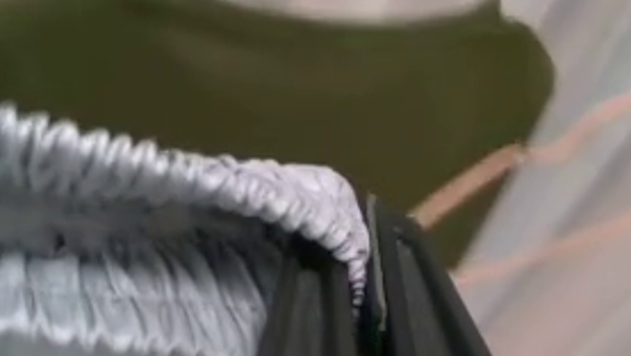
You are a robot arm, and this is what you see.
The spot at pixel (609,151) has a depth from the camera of 112.3 centimeters.
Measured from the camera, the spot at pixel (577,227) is 118.6 centimeters away.
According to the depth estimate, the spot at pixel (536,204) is 117.2 centimeters from the camera.
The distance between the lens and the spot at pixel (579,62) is 107.5 centimeters.
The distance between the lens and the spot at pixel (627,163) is 112.6 centimeters.
